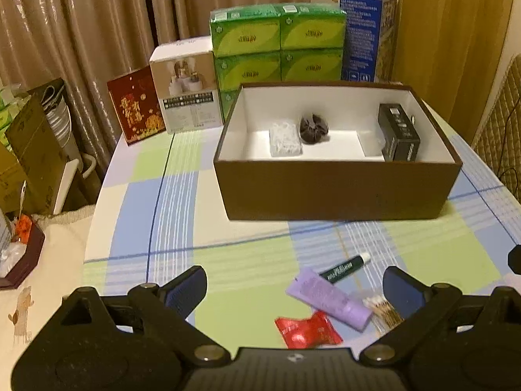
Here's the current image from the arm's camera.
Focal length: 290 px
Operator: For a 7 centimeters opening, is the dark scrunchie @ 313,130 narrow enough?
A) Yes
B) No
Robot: A) Yes
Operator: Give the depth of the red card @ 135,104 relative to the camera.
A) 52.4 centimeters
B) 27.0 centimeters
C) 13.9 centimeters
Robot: A) 52.4 centimeters
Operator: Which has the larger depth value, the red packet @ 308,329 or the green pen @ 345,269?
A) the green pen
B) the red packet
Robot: A) the green pen
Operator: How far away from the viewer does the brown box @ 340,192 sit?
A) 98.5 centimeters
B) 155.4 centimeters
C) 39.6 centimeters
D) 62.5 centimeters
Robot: C) 39.6 centimeters
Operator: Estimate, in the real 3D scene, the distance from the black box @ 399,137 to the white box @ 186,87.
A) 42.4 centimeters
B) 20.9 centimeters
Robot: A) 42.4 centimeters
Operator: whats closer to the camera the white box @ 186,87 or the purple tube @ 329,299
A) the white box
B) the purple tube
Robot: B) the purple tube
